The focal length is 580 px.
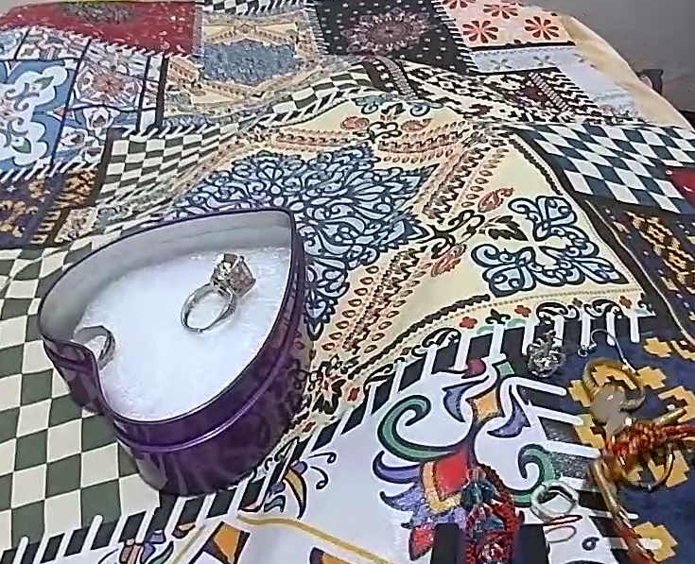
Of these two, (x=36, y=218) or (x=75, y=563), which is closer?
(x=75, y=563)

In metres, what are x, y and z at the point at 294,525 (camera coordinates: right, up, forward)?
(-0.015, -0.057, 0.130)

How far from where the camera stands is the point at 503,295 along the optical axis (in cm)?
17.2

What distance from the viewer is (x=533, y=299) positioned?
17.1 centimetres

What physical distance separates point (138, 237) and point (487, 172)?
5.59 inches

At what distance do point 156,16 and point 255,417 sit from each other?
63.2cm

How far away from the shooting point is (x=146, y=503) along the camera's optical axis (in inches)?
6.44

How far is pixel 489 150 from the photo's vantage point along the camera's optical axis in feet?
0.82

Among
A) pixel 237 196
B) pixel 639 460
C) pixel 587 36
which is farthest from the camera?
pixel 587 36

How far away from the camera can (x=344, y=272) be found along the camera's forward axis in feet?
0.76

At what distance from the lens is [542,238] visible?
199mm

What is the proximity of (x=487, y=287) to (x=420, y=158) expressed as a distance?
12.2 centimetres

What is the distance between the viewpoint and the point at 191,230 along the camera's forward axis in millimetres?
215

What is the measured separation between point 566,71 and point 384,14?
0.23 metres

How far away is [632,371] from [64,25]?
0.61m

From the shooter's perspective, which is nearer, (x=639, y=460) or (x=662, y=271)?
(x=639, y=460)

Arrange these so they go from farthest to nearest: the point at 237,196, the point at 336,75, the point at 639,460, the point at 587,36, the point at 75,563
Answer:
the point at 587,36 > the point at 336,75 > the point at 237,196 > the point at 75,563 > the point at 639,460

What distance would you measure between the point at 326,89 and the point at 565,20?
1.352 ft

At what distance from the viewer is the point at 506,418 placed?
13.6 cm

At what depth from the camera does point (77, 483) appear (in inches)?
6.70

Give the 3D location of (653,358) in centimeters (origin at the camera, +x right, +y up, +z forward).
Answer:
(9.1, -2.1, 15.5)

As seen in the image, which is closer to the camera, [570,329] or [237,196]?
[570,329]

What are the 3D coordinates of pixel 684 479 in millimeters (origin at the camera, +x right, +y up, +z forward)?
(81, -46, 117)
